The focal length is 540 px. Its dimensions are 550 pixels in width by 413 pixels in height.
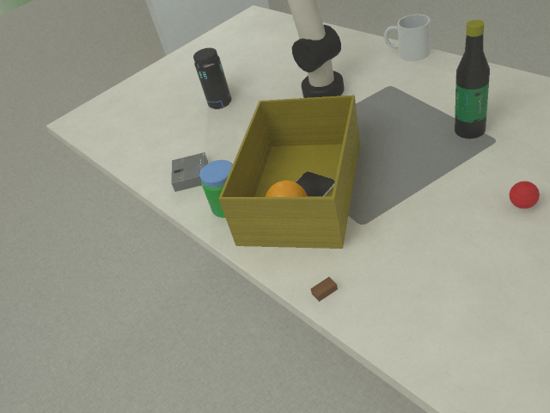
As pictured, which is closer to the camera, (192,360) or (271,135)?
(271,135)

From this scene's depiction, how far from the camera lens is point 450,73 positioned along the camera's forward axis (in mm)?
1275

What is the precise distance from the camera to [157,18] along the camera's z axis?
7.199 feet

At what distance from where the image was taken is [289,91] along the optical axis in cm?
136.3

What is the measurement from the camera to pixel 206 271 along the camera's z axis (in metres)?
2.003

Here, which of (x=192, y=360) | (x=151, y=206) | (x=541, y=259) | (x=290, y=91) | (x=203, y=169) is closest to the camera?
(x=541, y=259)

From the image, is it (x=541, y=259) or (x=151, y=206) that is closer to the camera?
(x=541, y=259)

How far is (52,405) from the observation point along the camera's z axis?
171.5 centimetres

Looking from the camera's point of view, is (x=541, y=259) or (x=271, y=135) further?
(x=271, y=135)

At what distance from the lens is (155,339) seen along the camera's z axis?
1823 mm

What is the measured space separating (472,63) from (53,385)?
158.6 centimetres

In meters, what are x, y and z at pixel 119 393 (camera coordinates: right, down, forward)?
(-0.491, 0.589, 1.698)

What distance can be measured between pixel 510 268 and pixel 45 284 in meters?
1.821

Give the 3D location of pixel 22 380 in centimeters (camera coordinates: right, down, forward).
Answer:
(-84.6, 58.4, 181.0)

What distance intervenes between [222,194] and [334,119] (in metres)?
0.327

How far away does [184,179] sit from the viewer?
1141 mm

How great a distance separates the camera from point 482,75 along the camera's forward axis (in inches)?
39.14

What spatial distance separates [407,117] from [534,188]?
35.8cm

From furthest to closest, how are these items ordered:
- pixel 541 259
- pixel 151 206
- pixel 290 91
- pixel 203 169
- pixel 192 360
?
pixel 192 360
pixel 290 91
pixel 151 206
pixel 203 169
pixel 541 259

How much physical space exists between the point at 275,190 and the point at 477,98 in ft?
1.404

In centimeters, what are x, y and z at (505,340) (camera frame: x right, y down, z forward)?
(32.5, 18.8, 75.9)

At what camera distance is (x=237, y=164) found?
996 millimetres

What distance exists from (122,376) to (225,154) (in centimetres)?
92.7
